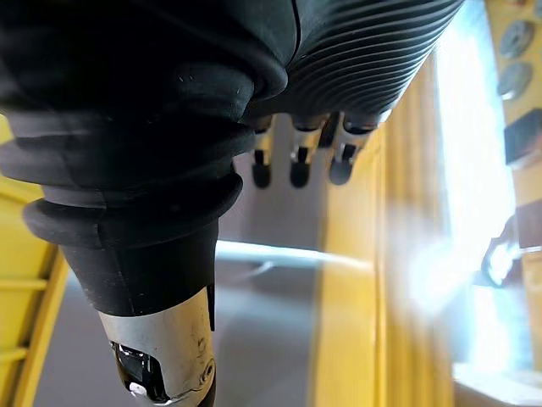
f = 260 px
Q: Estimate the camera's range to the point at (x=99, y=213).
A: ~6.2 cm
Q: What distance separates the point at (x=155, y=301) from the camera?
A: ~8.0 cm
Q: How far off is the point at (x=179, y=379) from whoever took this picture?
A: ~9.2 cm
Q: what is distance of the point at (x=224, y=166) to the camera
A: ~7.0 cm
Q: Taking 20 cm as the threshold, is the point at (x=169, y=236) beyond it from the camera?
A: no
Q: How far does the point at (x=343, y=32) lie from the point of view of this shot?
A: ~6.1 cm
